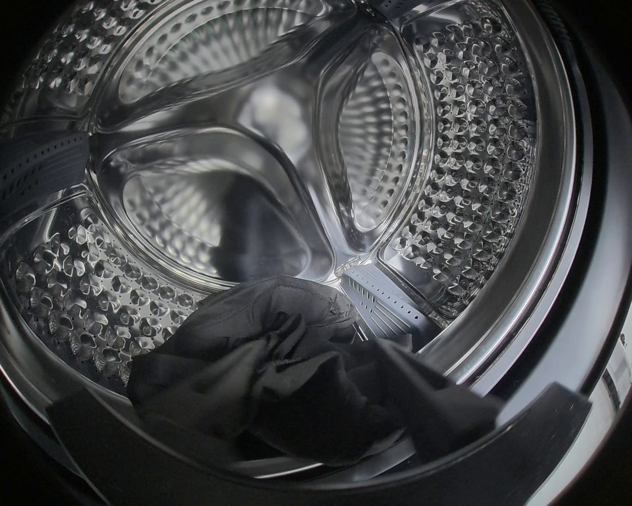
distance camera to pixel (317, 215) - 22.7 cm
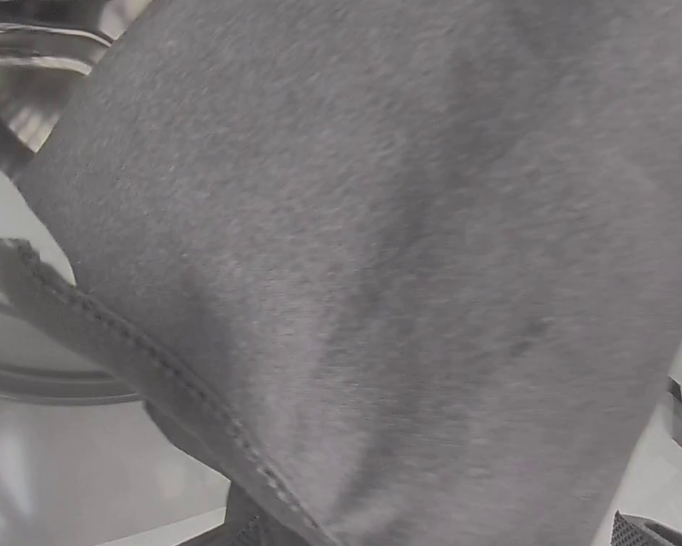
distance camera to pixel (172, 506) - 34.2 cm
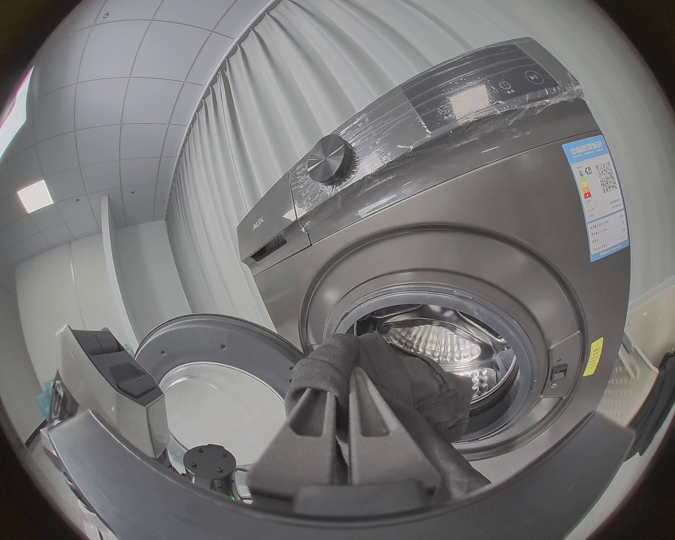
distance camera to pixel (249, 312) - 146.4 cm
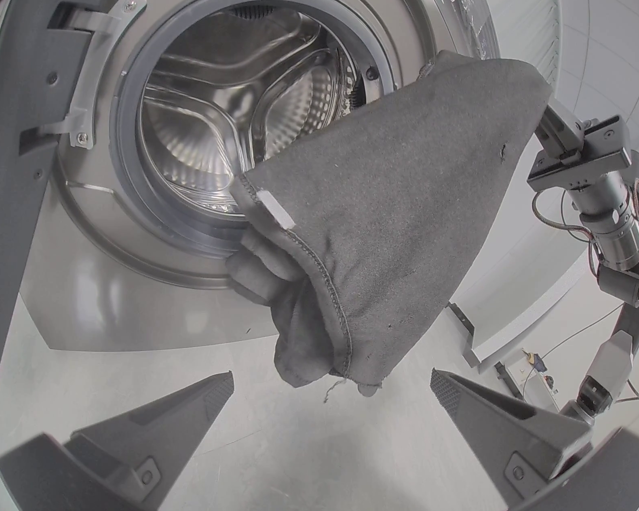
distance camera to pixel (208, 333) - 39.5 cm
